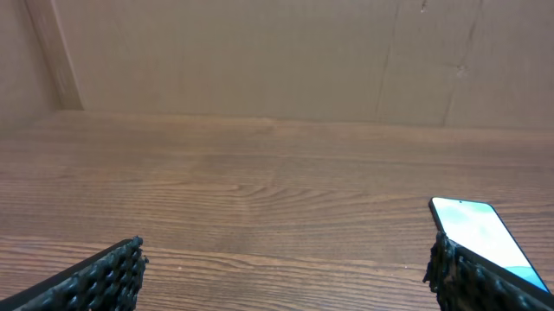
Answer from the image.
Input: How far to the left or right of where the gripper is pointing is the phone?
Output: right 232 mm
Input: So how far away from us is the phone in this picture?
Output: about 338 mm
